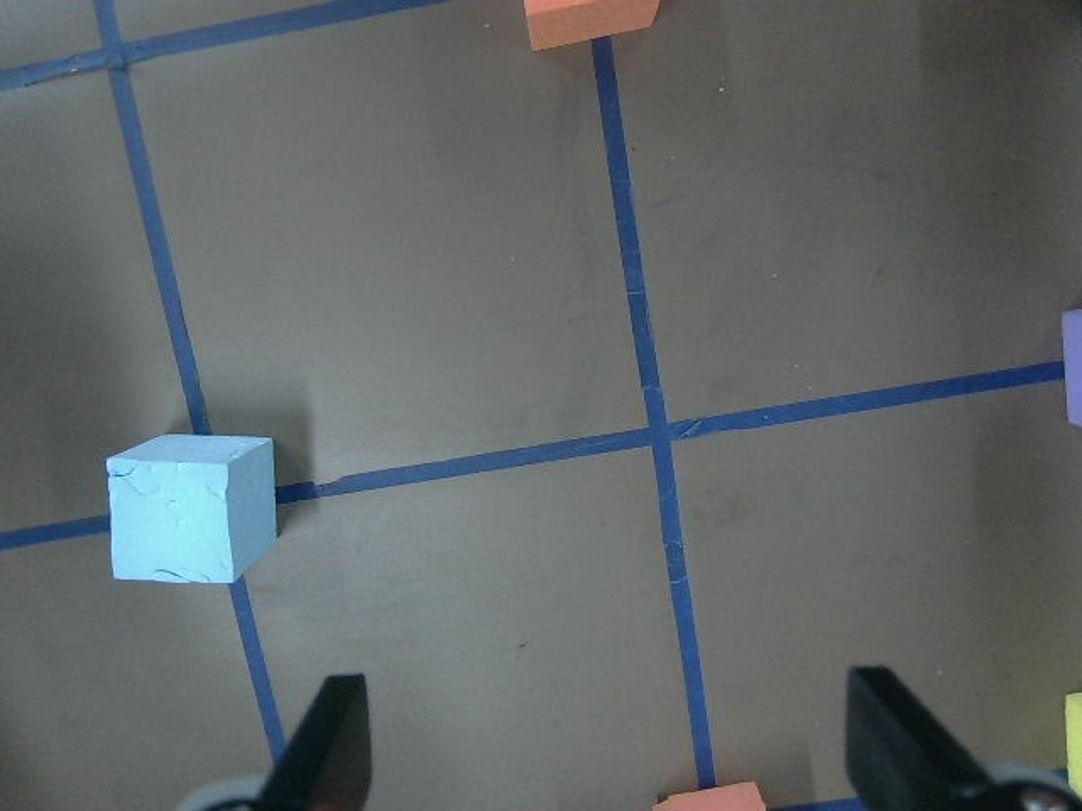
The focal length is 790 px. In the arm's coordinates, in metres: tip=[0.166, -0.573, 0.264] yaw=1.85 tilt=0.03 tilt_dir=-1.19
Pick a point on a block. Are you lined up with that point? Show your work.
Block: pixel (190, 497)
Spot straight below the gripper: (584, 456)
Offset right in the picture ~ -0.187 m
Offset up in the picture ~ -0.006 m
Picture right, in the arm's axes = (cos(yaw), sin(yaw)) = (cos(1.85), sin(1.85)) = (-0.276, 0.961)
Picture up, in the arm's axes = (-sin(yaw), cos(yaw)) = (-0.961, -0.276)
Move = offset right * picture right + offset up * picture up = -0.187 * (-0.276, 0.961) + (-0.006) * (-0.961, -0.276) = (0.057, -0.178) m
New position = tip + move = (0.166, -0.573) + (0.057, -0.178) = (0.223, -0.751) m
Length of the move = sqrt(0.057**2 + (-0.178)**2) = 0.187 m
Lined up (within 0.02 m)? 0.187 >= 0.02, so no
